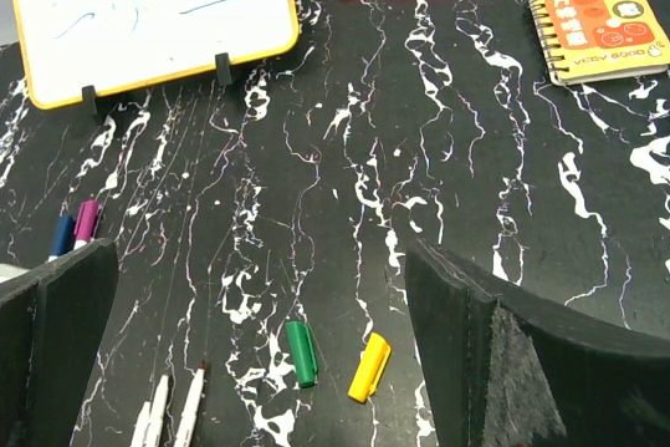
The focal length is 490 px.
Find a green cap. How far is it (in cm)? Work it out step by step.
Position in the image: (301, 339)
Opposite edges: (296, 321), (310, 384)
Apparent size = √((310 − 296)² + (384 − 321)²) = 65 px
Real size ≈ 4.1 cm
Depth = focal length × real size ÷ apparent size = 490 × 4.1 ÷ 65 = 30.9 cm
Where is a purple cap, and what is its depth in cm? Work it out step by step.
Position in the image: (88, 211)
Opposite edges: (83, 239), (91, 199)
Apparent size = √((91 − 83)² + (239 − 199)²) = 41 px
Real size ≈ 3.8 cm
Depth = focal length × real size ÷ apparent size = 490 × 3.8 ÷ 41 = 45.4 cm
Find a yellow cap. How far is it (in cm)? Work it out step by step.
Position in the image: (378, 350)
Opposite edges: (358, 400), (383, 338)
Apparent size = √((383 − 358)² + (400 − 338)²) = 67 px
Real size ≈ 4.0 cm
Depth = focal length × real size ÷ apparent size = 490 × 4.0 ÷ 67 = 29.3 cm
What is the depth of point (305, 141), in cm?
42.4
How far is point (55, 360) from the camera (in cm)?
10.5
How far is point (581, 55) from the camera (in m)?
0.373
